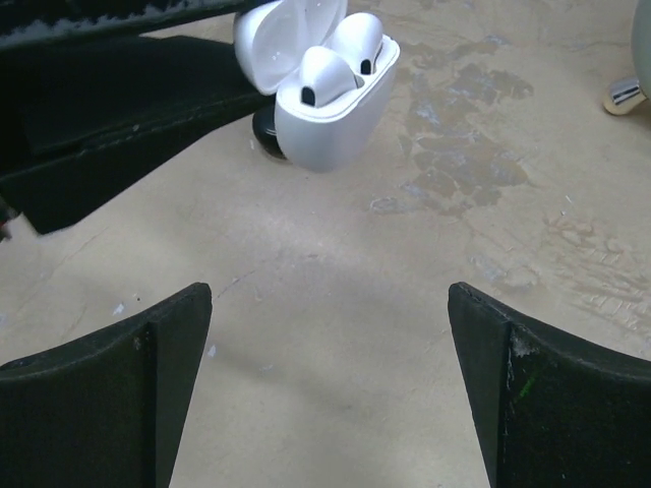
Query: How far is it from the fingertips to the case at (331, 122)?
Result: 7 centimeters, roughly.
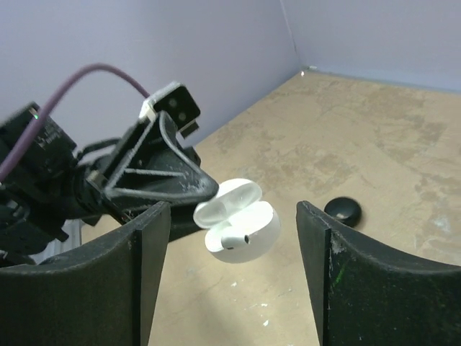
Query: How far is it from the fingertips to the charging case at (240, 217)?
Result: 3 centimeters, roughly.
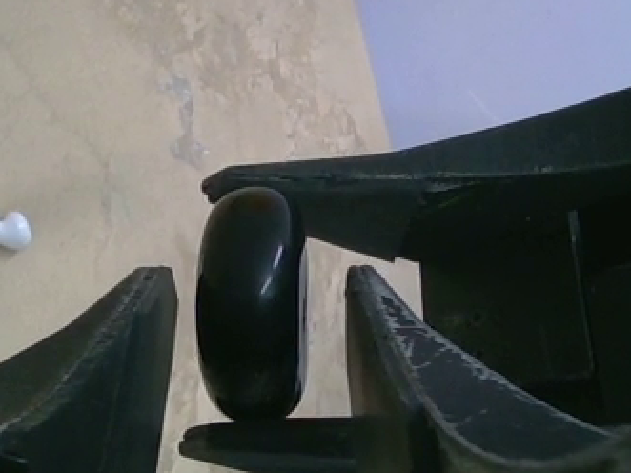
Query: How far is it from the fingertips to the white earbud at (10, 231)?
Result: 18 centimeters, roughly.
